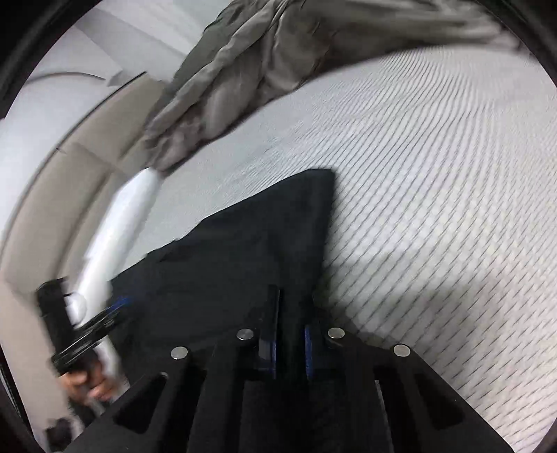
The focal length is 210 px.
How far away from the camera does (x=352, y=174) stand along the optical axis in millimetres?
187

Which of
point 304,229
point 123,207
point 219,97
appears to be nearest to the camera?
point 304,229

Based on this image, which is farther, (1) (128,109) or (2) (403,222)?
(1) (128,109)

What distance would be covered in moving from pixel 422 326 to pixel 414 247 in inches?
2.05

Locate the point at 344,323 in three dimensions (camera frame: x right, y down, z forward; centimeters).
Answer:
(3.7, 5.5, 12.3)

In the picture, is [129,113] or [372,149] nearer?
[372,149]

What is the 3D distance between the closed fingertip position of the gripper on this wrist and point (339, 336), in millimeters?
58

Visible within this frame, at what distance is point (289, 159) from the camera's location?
0.913 ft

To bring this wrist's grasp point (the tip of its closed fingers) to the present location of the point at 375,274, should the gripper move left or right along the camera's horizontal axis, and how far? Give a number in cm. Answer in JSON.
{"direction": "right", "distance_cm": 5.7}

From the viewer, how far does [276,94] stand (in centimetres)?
48.4

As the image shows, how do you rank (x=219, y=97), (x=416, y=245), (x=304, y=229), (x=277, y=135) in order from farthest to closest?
(x=219, y=97) → (x=277, y=135) → (x=304, y=229) → (x=416, y=245)

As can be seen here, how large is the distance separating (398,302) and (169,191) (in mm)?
686

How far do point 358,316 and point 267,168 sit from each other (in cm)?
24.7

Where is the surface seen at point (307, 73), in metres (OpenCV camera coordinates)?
(0.057, -0.419, 0.432)

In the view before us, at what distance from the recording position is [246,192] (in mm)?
300

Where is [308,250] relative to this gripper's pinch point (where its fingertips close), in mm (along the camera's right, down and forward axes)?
(15, -27, 18)

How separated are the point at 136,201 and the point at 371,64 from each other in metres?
0.911

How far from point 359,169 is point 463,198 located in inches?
3.94

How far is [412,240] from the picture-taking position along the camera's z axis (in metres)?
0.124

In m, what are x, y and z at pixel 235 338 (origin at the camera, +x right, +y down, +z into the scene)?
(-0.019, 0.039, 0.073)

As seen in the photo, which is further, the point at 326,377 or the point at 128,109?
the point at 128,109

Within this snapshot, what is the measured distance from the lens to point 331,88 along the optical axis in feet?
1.157

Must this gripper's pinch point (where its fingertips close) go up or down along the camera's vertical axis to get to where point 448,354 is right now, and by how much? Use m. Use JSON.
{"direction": "down", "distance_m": 0.028}

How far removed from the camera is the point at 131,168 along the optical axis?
105.6cm

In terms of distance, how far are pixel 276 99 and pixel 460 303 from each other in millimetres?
589

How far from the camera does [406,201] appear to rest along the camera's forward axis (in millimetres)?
140

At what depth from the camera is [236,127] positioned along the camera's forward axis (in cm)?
53.0
